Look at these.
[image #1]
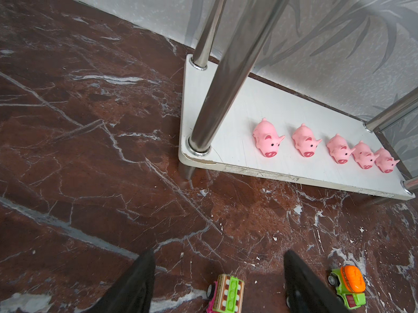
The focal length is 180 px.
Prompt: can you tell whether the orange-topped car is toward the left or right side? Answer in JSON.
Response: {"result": "right"}

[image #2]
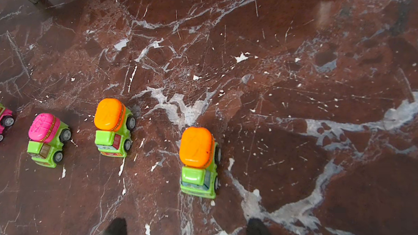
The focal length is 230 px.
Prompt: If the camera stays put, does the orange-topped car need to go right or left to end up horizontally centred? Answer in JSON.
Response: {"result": "right"}

